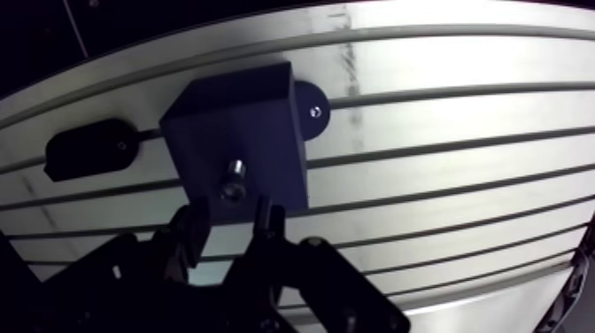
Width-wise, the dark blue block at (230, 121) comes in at eight centimetres.
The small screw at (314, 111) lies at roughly twenty-four centimetres from the camera.
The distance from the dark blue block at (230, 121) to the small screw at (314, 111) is eight centimetres.
